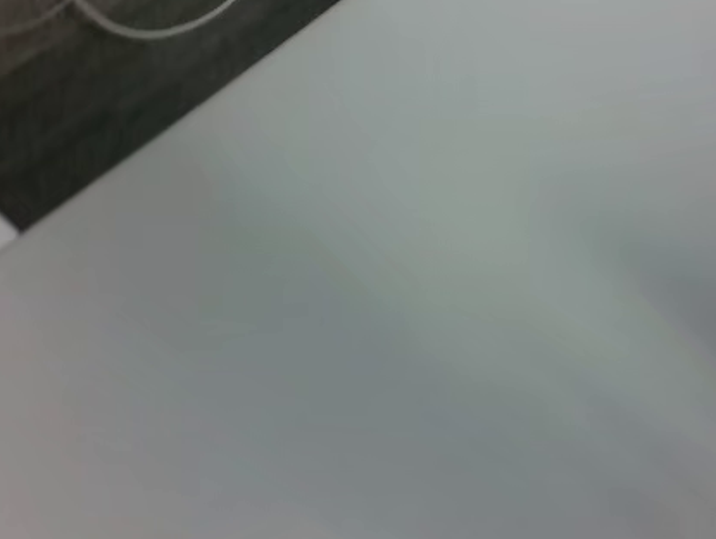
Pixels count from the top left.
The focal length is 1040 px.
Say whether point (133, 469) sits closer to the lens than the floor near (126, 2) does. yep
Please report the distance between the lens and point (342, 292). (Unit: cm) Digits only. 27.0
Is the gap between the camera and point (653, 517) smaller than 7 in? nope
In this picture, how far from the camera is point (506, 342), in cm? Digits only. 27.3
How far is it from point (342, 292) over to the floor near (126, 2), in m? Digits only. 1.057
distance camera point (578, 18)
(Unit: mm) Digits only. 331
